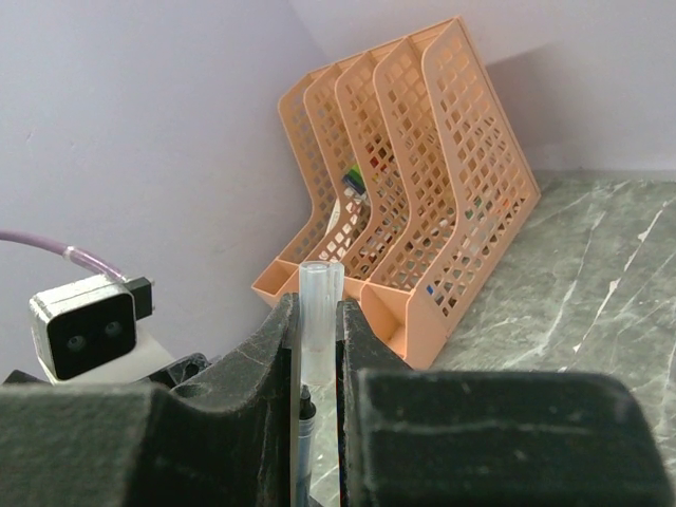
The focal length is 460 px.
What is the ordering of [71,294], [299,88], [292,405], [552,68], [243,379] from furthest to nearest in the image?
[299,88]
[552,68]
[71,294]
[292,405]
[243,379]

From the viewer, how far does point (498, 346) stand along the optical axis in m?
0.506

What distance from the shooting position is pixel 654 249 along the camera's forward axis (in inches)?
18.86

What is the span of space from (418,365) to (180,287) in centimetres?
42.3

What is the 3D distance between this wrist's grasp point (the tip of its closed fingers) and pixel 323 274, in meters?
0.014

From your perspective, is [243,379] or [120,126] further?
[120,126]

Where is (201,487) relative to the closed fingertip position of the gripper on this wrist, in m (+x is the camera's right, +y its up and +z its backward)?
(-0.011, -0.009, 0.097)

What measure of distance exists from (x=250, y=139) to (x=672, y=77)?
588 mm

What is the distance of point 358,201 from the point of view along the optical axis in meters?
0.749

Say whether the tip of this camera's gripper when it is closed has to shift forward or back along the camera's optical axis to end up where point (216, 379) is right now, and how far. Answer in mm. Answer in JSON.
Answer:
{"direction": "back", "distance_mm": 66}

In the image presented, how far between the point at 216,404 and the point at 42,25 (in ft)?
2.382

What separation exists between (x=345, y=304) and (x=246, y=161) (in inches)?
27.08

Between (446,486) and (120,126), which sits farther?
(120,126)

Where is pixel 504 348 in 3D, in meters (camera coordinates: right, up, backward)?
(0.183, -0.104, -0.501)

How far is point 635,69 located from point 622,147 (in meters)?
0.113

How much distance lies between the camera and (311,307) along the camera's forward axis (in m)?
0.143

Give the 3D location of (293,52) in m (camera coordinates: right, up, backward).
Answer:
(-0.079, 0.353, -0.800)

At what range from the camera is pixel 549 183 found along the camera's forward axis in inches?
25.63

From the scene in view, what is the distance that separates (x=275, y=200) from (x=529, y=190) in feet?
1.390

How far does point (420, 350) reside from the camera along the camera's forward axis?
0.529 metres

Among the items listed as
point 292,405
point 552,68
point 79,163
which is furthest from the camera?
point 79,163

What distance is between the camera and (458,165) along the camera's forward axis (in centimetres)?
54.2

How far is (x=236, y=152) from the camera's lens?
2.524 feet

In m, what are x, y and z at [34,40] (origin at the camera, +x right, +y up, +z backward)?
(-0.400, 0.280, -0.599)

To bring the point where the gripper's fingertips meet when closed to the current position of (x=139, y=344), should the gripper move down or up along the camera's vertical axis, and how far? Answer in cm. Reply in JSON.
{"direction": "down", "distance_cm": 3.2}

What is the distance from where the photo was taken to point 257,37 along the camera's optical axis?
2.497ft

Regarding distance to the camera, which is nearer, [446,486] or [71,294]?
[446,486]
